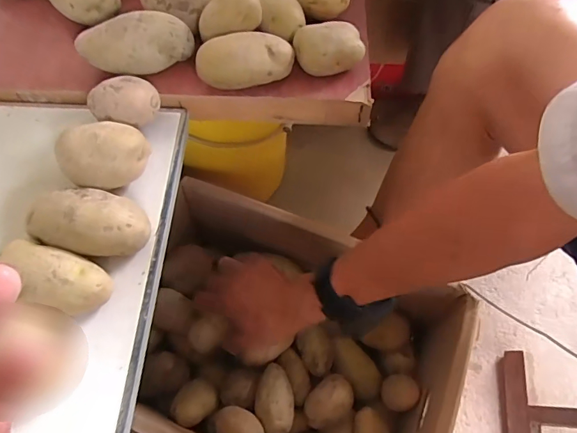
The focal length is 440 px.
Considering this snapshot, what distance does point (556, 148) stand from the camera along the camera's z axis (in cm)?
28.3

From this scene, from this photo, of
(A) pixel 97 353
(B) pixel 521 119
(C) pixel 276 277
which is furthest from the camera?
(C) pixel 276 277

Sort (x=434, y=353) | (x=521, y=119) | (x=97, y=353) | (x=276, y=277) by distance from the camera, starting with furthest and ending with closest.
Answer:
(x=434, y=353), (x=276, y=277), (x=521, y=119), (x=97, y=353)

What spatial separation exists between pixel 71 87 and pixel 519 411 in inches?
28.88

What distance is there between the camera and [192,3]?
433mm

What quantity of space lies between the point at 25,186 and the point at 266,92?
0.779ft

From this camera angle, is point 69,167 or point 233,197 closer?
point 69,167

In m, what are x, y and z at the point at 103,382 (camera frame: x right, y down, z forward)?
(-0.135, 0.121, 0.322)

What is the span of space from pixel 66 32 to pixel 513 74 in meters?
0.45

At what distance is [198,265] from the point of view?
61.9cm

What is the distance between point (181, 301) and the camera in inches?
23.51

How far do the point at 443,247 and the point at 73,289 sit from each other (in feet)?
0.95

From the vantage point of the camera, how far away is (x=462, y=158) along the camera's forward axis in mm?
469

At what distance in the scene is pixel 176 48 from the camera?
16.54 inches

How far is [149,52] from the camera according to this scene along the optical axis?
41.0cm

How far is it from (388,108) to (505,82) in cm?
62.3

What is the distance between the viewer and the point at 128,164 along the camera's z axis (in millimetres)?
363

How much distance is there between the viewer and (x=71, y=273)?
1.049 feet

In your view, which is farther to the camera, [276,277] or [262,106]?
[276,277]

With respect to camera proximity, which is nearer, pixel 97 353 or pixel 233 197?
pixel 97 353

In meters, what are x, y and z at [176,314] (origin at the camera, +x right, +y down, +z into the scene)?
(-0.150, 0.132, 0.590)

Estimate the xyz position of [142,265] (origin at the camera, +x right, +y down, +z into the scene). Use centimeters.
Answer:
(-11.9, 4.0, 35.9)

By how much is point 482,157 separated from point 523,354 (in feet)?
1.32
